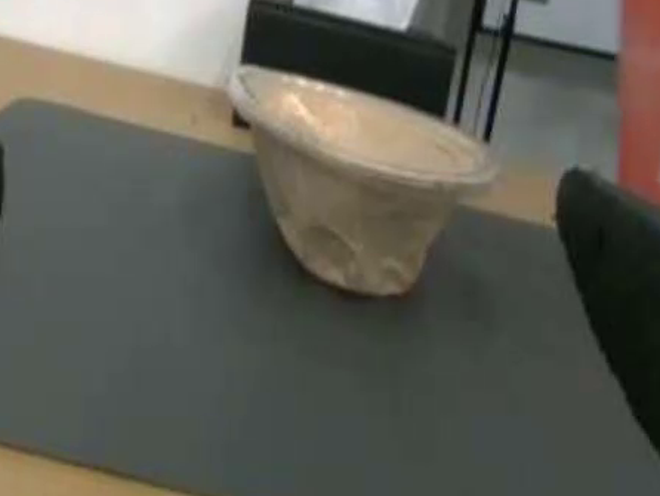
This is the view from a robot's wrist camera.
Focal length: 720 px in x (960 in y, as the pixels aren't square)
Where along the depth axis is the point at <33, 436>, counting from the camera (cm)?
Its depth is about 24.3 cm.
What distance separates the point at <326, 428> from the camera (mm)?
Looks like 298 mm.
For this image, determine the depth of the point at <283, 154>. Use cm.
Estimated at 35.9 cm.
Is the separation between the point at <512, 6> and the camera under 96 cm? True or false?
False
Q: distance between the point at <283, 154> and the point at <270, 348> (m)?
Just about 0.074 m.
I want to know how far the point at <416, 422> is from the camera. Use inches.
Looks like 12.6 in.
